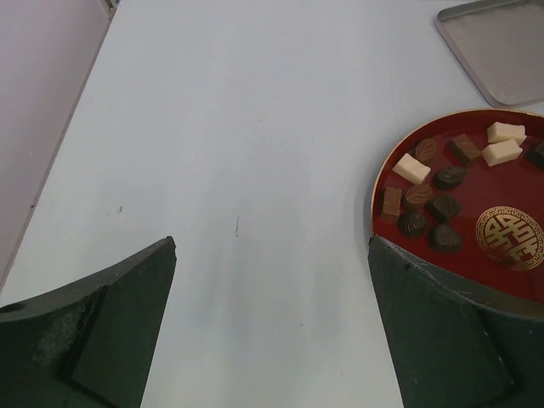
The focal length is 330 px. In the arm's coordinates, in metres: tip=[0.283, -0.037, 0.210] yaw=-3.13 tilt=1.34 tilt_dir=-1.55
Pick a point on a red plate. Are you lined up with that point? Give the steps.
Red plate: at (501, 195)
Spot straight below the gripper: (283, 313)
Error right in the picture ≈ 0.244 m
Error up in the picture ≈ 0.120 m
Picture right, in the arm's axes = (cos(yaw), sin(yaw)) = (cos(-3.13), sin(-3.13)) = (-1.000, -0.012)
Picture up, in the arm's axes = (-sin(yaw), cos(yaw)) = (0.012, -1.000)
Move = error right * picture right + error up * picture up = 0.244 * (-1.000, -0.012) + 0.120 * (0.012, -1.000) = (-0.243, -0.123) m
New position = tip + move = (0.283, -0.037) + (-0.243, -0.123) = (0.040, -0.160) m
Length of the move = sqrt((-0.243)^2 + (-0.123)^2) = 0.272 m
Lined up (within 0.02 m)? 0.272 >= 0.02, so no
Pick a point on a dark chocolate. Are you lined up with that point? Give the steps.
Dark chocolate: at (448, 178)
Spot straight below the gripper: (283, 313)
Error right in the picture ≈ 0.184 m
Error up in the picture ≈ 0.137 m
Picture right, in the arm's axes = (cos(yaw), sin(yaw)) = (cos(-3.13), sin(-3.13)) = (-1.000, -0.012)
Picture up, in the arm's axes = (-sin(yaw), cos(yaw)) = (0.012, -1.000)
Move = error right * picture right + error up * picture up = 0.184 * (-1.000, -0.012) + 0.137 * (0.012, -1.000) = (-0.182, -0.139) m
New position = tip + move = (0.283, -0.037) + (-0.182, -0.139) = (0.101, -0.176) m
Length of the move = sqrt((-0.182)^2 + (-0.139)^2) = 0.229 m
Lined up (within 0.02 m)? 0.229 >= 0.02, so no
